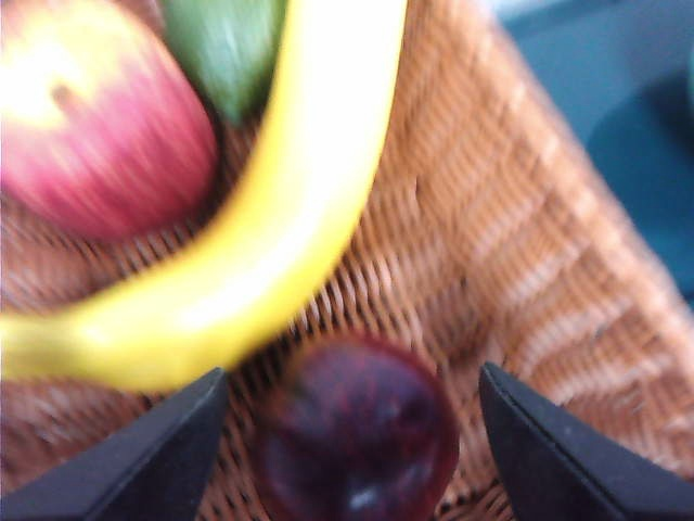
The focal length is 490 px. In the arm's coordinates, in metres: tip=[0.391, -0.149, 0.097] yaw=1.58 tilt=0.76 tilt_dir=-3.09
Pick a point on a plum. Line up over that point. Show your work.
Plum: pixel (355, 444)
Going straight down, the gripper lands at: (359, 381)
Error right in the picture ≈ -0.001 m
Error up in the picture ≈ -0.015 m
Picture right, in the arm's axes = (cos(yaw), sin(yaw)) = (cos(1.58), sin(1.58)) = (-0.009, 1.000)
Picture up, in the arm's axes = (-sin(yaw), cos(yaw)) = (-1.000, -0.009)
Move = error right × picture right + error up × picture up = -0.001 × (-0.009, 1.000) + (-0.015) × (-1.000, -0.009) = (0.015, -0.001) m
New position = tip + move = (0.391, -0.149) + (0.015, -0.001) = (0.406, -0.150) m
Distance to move = √(0.015² + (-0.001)²) = 0.015 m
Lined up before the move (within 0.02 m)? 0.015 < 0.02, so yes
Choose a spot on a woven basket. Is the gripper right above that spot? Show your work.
Woven basket: pixel (495, 252)
Going straight down, the gripper lands at: (359, 381)
Error right in the picture ≈ 0.047 m
Error up in the picture ≈ 0.051 m
Picture right, in the arm's axes = (cos(yaw), sin(yaw)) = (cos(1.58), sin(1.58)) = (-0.009, 1.000)
Picture up, in the arm's axes = (-sin(yaw), cos(yaw)) = (-1.000, -0.009)
Move = error right × picture right + error up × picture up = 0.047 × (-0.009, 1.000) + 0.051 × (-1.000, -0.009) = (-0.051, 0.047) m
New position = tip + move = (0.391, -0.149) + (-0.051, 0.047) = (0.340, -0.102) m
Distance to move = √((-0.051)² + 0.047²) = 0.069 m
Lined up (within 0.02 m)? 0.069 ≥ 0.02, so no
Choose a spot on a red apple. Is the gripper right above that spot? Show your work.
Red apple: pixel (110, 147)
Going straight down, the gripper lands at: (359, 381)
Error right in the picture ≈ -0.072 m
Error up in the picture ≈ 0.068 m
Picture right, in the arm's axes = (cos(yaw), sin(yaw)) = (cos(1.58), sin(1.58)) = (-0.009, 1.000)
Picture up, in the arm's axes = (-sin(yaw), cos(yaw)) = (-1.000, -0.009)
Move = error right × picture right + error up × picture up = -0.072 × (-0.009, 1.000) + 0.068 × (-1.000, -0.009) = (-0.067, -0.073) m
New position = tip + move = (0.391, -0.149) + (-0.067, -0.073) = (0.324, -0.222) m
Distance to move = √((-0.067)² + (-0.073)²) = 0.099 m
Lined up (within 0.02 m)? 0.099 ≥ 0.02, so no
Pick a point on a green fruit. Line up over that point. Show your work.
Green fruit: pixel (222, 40)
Going straight down, the gripper lands at: (359, 381)
Error right in the picture ≈ -0.047 m
Error up in the picture ≈ 0.118 m
Picture right, in the arm's axes = (cos(yaw), sin(yaw)) = (cos(1.58), sin(1.58)) = (-0.009, 1.000)
Picture up, in the arm's axes = (-sin(yaw), cos(yaw)) = (-1.000, -0.009)
Move = error right × picture right + error up × picture up = -0.047 × (-0.009, 1.000) + 0.118 × (-1.000, -0.009) = (-0.118, -0.048) m
New position = tip + move = (0.391, -0.149) + (-0.118, -0.048) = (0.273, -0.197) m
Distance to move = √((-0.118)² + (-0.048)²) = 0.127 m
Lined up before the move (within 0.02 m)? 0.127 ≥ 0.02, so no
